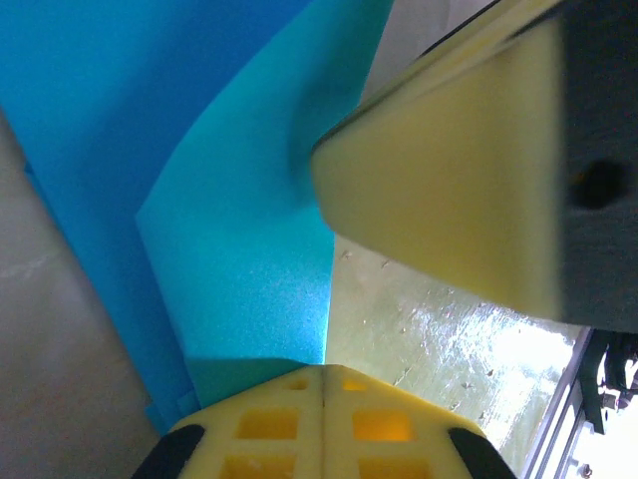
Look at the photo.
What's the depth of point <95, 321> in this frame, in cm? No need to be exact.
6 centimetres
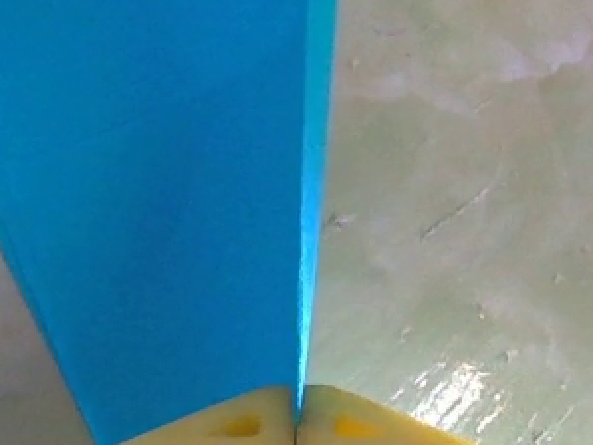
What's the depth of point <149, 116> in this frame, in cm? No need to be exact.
11 centimetres
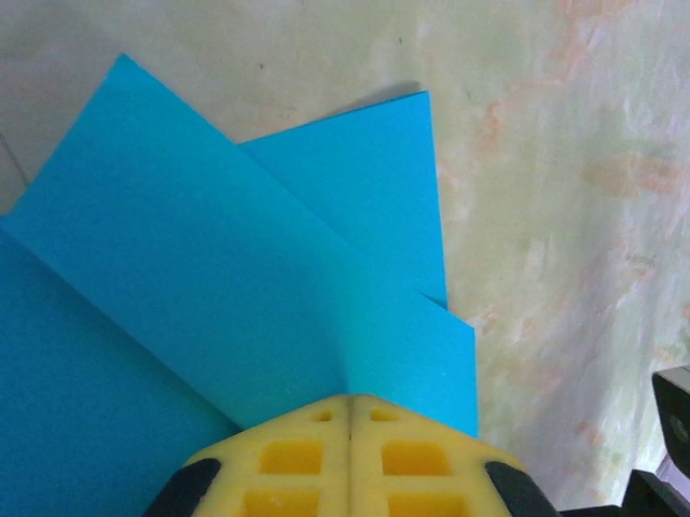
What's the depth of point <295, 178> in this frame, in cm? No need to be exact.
7 centimetres
